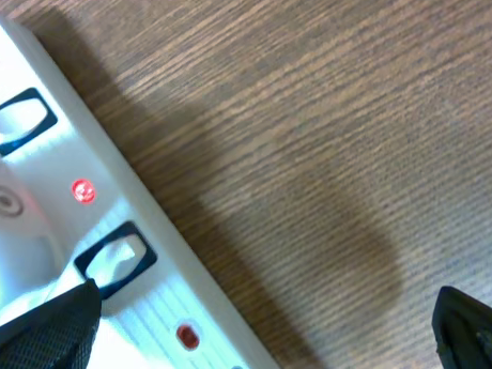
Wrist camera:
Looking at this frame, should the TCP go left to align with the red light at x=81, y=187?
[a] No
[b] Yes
[b] Yes
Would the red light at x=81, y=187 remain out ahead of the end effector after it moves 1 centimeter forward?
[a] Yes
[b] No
[a] Yes
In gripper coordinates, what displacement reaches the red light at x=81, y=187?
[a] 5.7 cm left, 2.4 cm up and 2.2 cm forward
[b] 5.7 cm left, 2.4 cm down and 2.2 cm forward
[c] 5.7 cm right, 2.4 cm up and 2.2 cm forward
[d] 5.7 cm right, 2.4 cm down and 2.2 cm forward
[a] 5.7 cm left, 2.4 cm up and 2.2 cm forward
